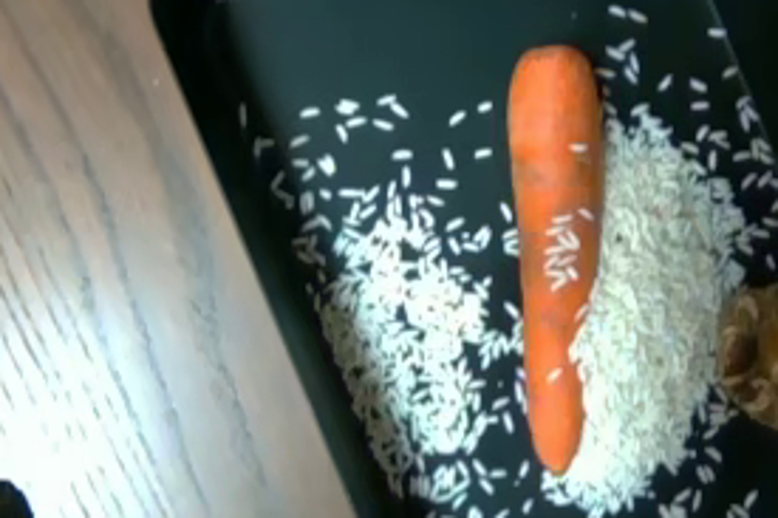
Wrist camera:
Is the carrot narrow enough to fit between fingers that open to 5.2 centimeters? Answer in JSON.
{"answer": true}
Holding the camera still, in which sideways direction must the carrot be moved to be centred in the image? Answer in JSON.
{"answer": "left"}
